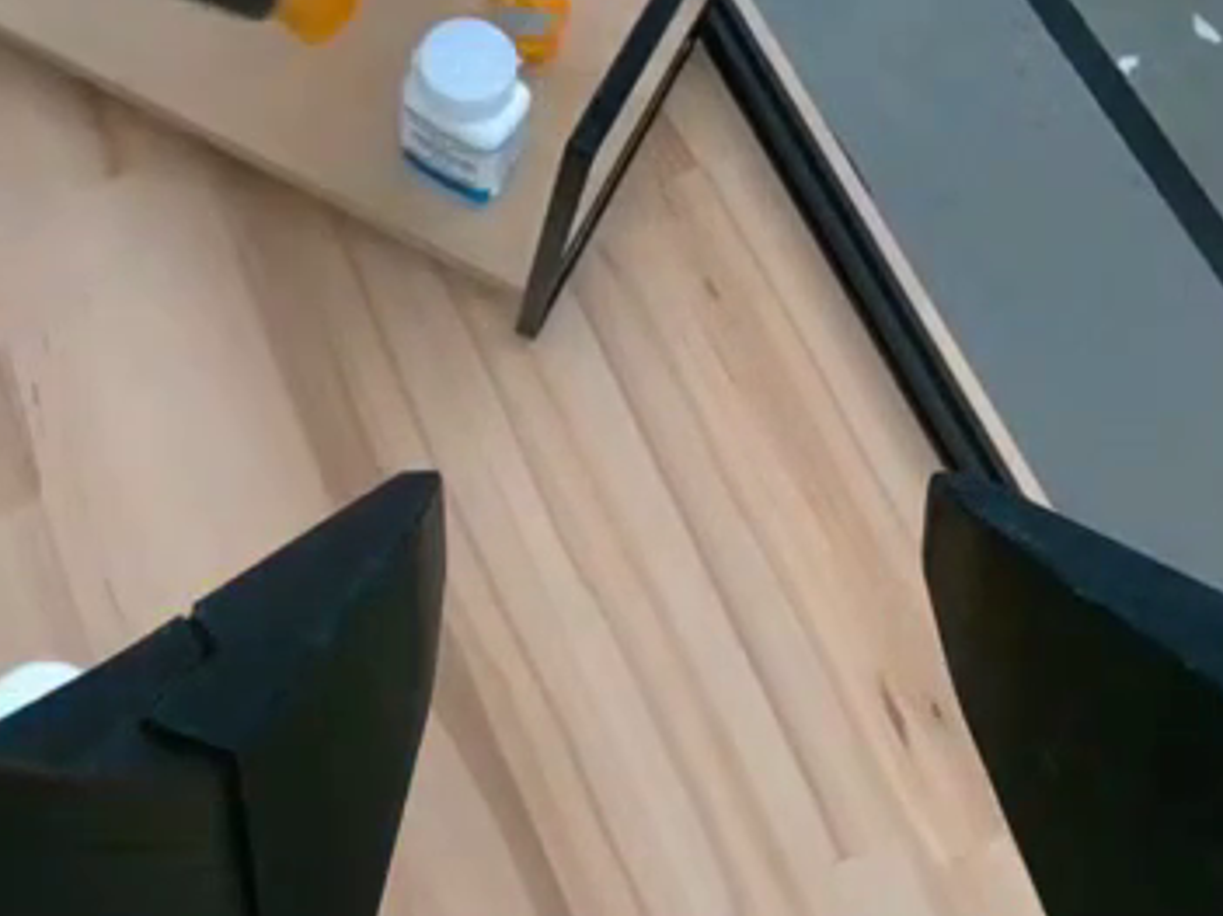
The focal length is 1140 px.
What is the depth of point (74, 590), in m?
0.474
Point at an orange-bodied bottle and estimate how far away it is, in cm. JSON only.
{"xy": [315, 1], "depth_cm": 51.1}
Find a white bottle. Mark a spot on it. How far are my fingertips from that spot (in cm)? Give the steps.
Where the fingertips would meet: at (697, 510), depth ≈ 10.9 cm
White bottle: at (465, 116), depth ≈ 45.5 cm
Ahead = object depth - fingertip depth = 45.5 - 10.9 = 34.6 cm
Right of the fingertips ≈ -6.0 cm
Down from the fingertips ≈ -9.9 cm
Total distance = √(ahead² + right² + down²) = √(34.6² + (-6.0)² + (-9.9)²) = 36.5 cm
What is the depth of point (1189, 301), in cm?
164.4
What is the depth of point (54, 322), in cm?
51.5
